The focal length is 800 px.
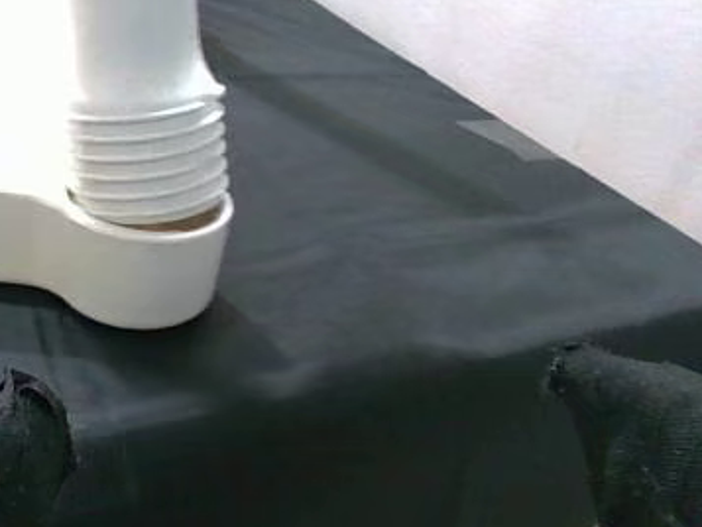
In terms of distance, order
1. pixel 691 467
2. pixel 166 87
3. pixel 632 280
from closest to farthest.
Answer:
1. pixel 691 467
2. pixel 166 87
3. pixel 632 280

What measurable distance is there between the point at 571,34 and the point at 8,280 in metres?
0.38

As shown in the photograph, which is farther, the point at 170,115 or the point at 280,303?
the point at 280,303

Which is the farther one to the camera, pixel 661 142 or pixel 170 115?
pixel 661 142

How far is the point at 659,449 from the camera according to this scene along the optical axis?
0.282ft

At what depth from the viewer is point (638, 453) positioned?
89 millimetres

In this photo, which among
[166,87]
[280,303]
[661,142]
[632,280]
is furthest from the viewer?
[661,142]

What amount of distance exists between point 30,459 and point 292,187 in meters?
0.29

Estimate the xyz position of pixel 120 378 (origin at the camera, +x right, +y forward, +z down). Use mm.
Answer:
(-68, 227, 34)

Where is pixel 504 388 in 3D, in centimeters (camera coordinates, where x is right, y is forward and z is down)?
(5.4, 28.7, 4.5)

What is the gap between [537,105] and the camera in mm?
529

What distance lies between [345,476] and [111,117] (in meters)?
0.13

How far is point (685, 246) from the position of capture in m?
0.41

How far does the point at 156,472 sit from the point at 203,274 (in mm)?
68

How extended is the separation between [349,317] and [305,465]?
0.212ft

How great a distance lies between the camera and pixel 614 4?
0.48m

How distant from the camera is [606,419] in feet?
0.32

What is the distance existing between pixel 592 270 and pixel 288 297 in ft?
0.50

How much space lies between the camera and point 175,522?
218 millimetres

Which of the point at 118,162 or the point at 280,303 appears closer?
the point at 118,162

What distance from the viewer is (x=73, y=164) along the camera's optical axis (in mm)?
226

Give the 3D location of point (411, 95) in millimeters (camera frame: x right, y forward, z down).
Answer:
(38, 537, -109)

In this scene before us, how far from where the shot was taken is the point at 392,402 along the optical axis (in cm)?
25.8
